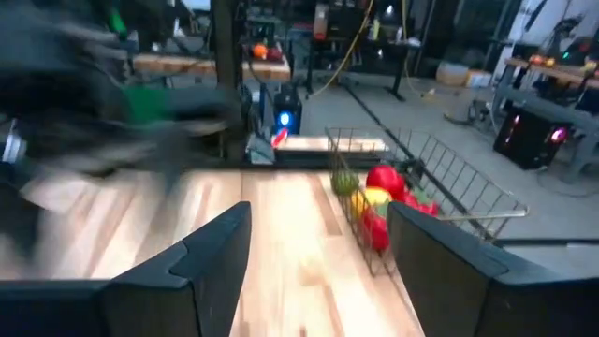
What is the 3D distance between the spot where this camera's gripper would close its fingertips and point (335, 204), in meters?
0.471

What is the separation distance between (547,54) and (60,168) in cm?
411.6

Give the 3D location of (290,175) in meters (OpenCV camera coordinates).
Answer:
(-0.017, 0.019, 0.651)

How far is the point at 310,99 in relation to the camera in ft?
12.774

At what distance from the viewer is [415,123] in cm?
358.2

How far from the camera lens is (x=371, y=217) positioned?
1.502 ft

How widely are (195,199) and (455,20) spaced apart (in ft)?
17.074

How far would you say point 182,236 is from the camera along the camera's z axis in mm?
462

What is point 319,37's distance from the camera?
373.8 centimetres

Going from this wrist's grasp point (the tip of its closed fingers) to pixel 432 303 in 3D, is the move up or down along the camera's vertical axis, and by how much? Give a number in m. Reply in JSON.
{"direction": "down", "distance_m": 0.017}

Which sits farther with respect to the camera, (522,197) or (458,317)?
(522,197)

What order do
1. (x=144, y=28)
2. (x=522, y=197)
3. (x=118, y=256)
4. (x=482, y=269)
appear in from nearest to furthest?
(x=482, y=269) < (x=144, y=28) < (x=118, y=256) < (x=522, y=197)

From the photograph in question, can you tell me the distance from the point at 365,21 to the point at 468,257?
4.163 m

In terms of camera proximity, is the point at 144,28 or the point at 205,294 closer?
the point at 205,294

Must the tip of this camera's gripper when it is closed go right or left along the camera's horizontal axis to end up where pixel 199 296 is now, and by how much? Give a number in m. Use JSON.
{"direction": "left", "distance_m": 0.031}

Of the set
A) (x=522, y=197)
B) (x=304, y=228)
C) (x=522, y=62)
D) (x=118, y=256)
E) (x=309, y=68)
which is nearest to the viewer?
(x=118, y=256)

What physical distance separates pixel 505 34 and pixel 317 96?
3.076 meters

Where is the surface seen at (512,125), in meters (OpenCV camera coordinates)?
(2.092, -0.394, 2.956)

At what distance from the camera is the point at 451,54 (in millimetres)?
4750

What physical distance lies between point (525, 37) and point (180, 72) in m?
3.943

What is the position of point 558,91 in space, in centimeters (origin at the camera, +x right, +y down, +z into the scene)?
(258.8, -74.6, 300.6)

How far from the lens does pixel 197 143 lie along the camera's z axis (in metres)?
0.201

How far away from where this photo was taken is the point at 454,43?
467.2 cm

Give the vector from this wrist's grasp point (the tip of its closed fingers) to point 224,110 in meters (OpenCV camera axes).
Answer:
(-0.061, -0.056, 0.097)

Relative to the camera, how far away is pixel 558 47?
10.238 feet

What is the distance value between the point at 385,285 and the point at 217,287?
0.394 m

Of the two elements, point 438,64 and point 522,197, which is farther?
point 438,64
